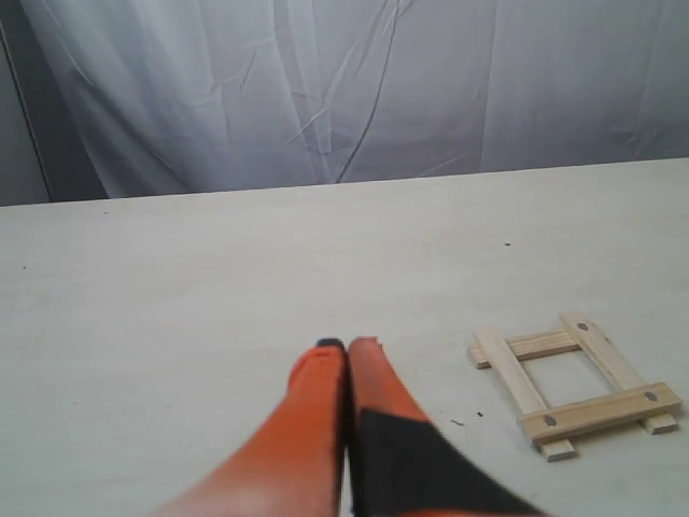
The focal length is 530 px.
Input: I want to know how far pixel (462, 416) is from the camera.
Output: 0.355 m
Input: Where along the depth axis is pixel (374, 495), counting from the camera?
Output: 0.063 m
Input: Is pixel (42, 484) less than 0.6 m from the camera?
Output: yes
